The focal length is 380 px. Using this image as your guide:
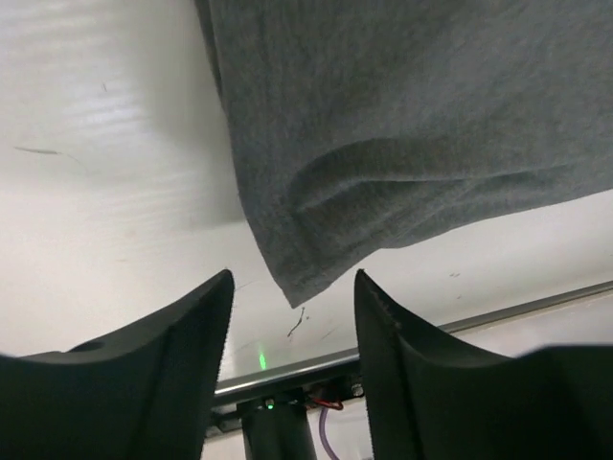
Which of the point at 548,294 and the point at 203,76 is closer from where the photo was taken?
the point at 203,76

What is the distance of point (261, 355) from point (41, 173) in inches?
8.29

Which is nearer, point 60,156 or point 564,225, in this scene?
point 60,156

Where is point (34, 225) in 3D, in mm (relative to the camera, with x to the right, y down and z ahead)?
(-119, -3, 163)

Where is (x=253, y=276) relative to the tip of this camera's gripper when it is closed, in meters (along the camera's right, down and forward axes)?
(-0.026, 0.009, 0.076)

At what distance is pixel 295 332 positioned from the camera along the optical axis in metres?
0.29

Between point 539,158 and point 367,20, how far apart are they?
11.9cm

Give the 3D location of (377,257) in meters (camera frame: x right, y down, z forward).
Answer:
(0.045, 0.015, 0.240)

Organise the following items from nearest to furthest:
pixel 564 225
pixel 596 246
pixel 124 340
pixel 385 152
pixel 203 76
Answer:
pixel 124 340 → pixel 203 76 → pixel 385 152 → pixel 564 225 → pixel 596 246

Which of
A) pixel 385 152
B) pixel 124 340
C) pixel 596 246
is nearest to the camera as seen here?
pixel 124 340

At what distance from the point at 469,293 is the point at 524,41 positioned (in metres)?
0.21

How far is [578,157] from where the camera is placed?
194mm

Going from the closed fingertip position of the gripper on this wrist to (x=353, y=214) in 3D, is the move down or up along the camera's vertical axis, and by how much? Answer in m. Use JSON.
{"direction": "up", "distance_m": 0.026}

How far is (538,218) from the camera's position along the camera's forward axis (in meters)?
0.25

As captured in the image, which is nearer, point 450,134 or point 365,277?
point 365,277

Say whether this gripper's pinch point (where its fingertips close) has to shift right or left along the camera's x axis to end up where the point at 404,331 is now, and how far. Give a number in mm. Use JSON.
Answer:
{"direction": "right", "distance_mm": 29}

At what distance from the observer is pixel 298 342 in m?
0.30

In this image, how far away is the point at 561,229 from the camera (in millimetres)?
271

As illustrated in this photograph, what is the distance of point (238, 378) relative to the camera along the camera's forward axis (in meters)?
0.33

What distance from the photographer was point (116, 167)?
0.498ft

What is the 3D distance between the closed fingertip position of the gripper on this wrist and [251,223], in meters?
0.04

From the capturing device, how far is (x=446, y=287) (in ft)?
0.96

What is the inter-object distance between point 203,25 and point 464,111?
0.11 meters

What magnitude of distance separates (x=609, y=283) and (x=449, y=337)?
1.279 feet

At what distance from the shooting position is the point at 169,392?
8.0 cm

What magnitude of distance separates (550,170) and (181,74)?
19.0 cm

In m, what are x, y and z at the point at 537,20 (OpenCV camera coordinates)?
(0.087, -0.080, 0.141)
